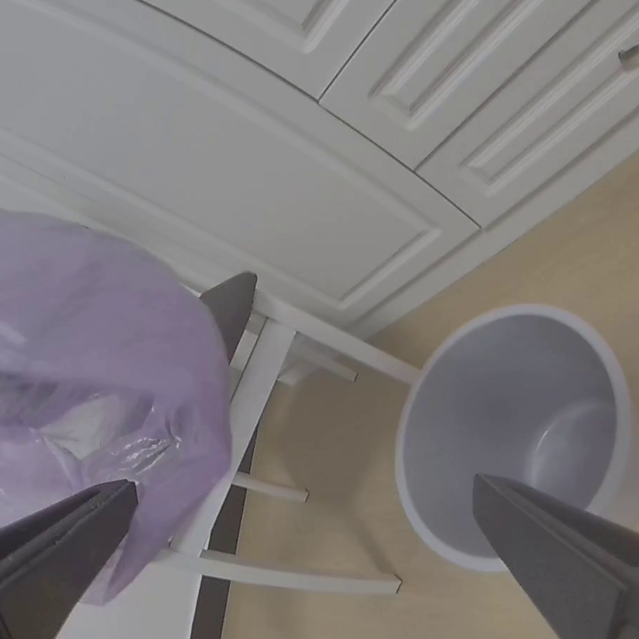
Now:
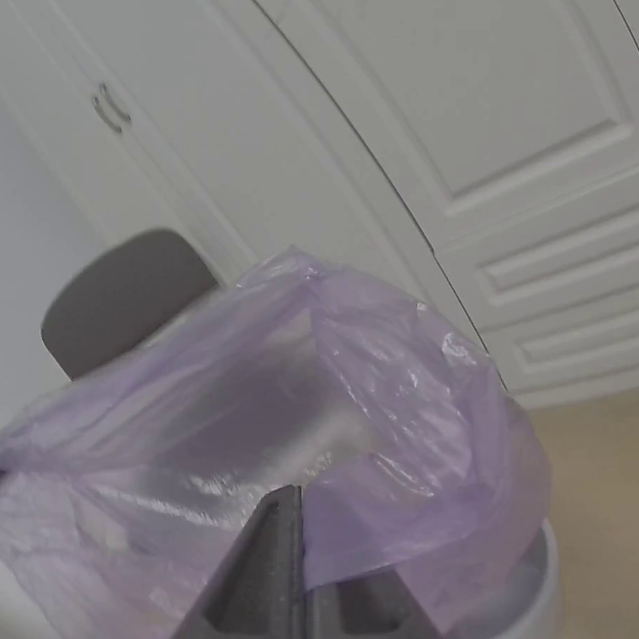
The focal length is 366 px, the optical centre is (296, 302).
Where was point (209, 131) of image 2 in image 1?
[49, 102]
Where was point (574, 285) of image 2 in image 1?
[488, 64]
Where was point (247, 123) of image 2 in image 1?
[75, 72]
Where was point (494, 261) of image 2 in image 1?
[386, 78]
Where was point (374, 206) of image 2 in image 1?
[232, 84]
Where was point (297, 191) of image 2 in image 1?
[154, 113]
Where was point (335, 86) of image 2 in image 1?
out of view
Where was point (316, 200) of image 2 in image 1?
[175, 112]
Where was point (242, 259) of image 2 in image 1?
[145, 217]
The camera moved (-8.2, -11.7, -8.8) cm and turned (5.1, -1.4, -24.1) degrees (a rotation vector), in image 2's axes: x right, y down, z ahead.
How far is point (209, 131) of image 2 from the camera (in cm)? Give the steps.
In image 1: (49, 102)
Lens distortion: too large to triangulate
Depth ≈ 63.3 cm
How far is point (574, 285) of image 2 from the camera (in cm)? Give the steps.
In image 1: (488, 64)
Lens distortion: too large to triangulate
Depth ≈ 49.7 cm
